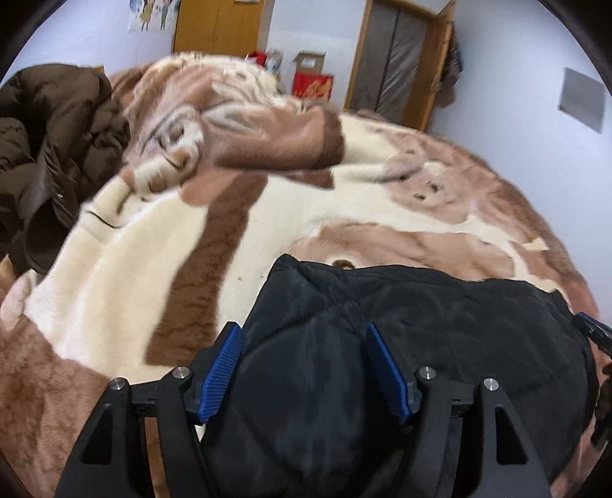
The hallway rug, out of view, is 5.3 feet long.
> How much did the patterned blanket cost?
Can't tell from a photo.
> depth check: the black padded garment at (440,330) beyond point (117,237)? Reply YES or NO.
NO
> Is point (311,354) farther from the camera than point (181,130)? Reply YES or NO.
NO
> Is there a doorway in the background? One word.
Yes
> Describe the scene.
A gripper with blue pads is held over a shiny black padded item on a bed covered by a fluffy brown and cream blanket. A dark, bulky padded item lies at the left. Behind the bed are pale walls, a doorway and some boxes.
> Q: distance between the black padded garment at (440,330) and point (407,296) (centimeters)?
3.3 cm
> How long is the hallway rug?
5.3 feet
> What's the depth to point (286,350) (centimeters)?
11.3 cm
